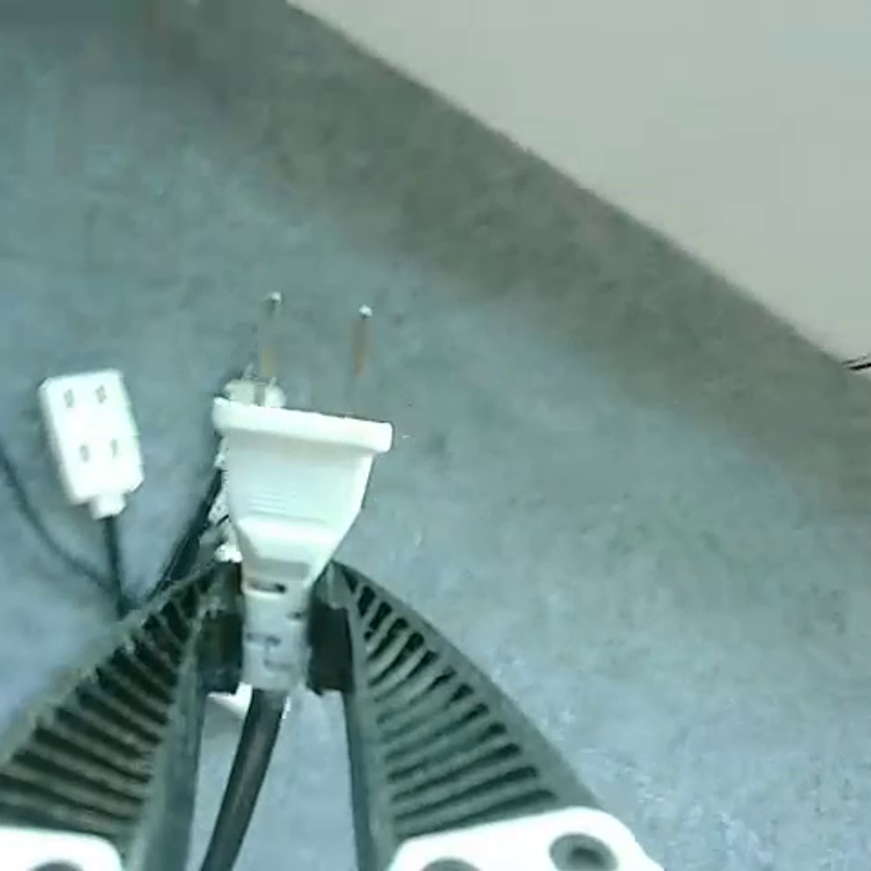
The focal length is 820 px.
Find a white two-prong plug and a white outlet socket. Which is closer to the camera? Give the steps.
White two-prong plug: pixel (294, 463), depth: about 11.4 cm
White outlet socket: pixel (91, 436), depth: about 31.8 cm
Compare the depths: 11.4 < 31.8
Closer to the camera: white two-prong plug
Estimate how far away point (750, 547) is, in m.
0.48
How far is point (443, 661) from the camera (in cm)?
10.3
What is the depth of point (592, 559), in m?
0.43
